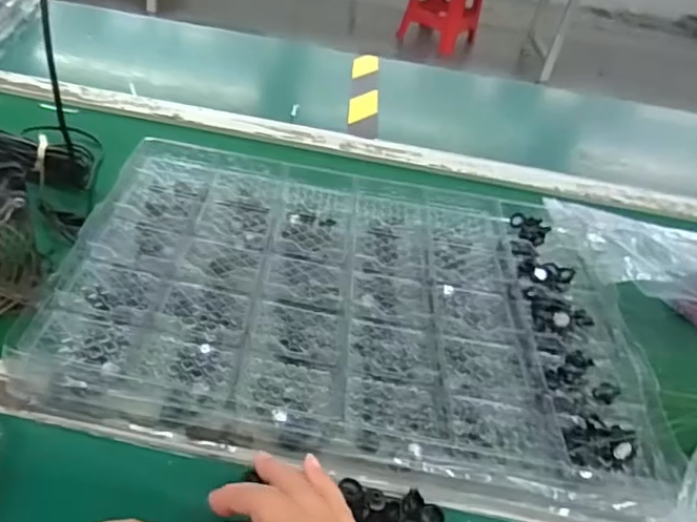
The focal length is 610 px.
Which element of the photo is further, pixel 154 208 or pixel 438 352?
pixel 154 208

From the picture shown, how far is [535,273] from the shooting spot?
1.850ft

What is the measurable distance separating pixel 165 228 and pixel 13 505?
250 mm

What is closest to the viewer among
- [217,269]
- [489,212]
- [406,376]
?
[406,376]

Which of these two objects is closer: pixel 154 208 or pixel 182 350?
pixel 182 350

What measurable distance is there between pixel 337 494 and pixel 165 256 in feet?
0.843

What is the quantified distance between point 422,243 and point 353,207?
0.074m

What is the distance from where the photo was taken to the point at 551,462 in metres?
0.418

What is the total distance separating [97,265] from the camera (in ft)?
1.529

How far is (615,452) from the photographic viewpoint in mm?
425

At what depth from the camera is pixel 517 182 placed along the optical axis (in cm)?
77.6

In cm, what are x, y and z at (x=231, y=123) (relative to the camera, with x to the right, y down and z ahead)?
(-15.1, -17.7, 76.6)

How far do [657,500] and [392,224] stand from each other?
0.301 metres

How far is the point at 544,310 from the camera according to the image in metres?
0.526

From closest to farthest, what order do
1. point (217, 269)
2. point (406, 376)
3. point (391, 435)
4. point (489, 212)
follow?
point (391, 435) < point (406, 376) < point (217, 269) < point (489, 212)

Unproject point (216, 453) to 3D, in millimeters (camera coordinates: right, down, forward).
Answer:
(-90, 129, 408)

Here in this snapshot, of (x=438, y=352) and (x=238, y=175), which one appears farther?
(x=238, y=175)

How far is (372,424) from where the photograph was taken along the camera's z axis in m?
0.414

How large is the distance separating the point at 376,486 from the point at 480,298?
199 mm

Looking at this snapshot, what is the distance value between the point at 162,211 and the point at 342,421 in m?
0.257

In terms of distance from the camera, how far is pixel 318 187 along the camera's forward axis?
0.609m

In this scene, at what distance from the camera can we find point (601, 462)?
0.426m

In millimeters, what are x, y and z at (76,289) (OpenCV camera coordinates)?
(-203, 21, 436)
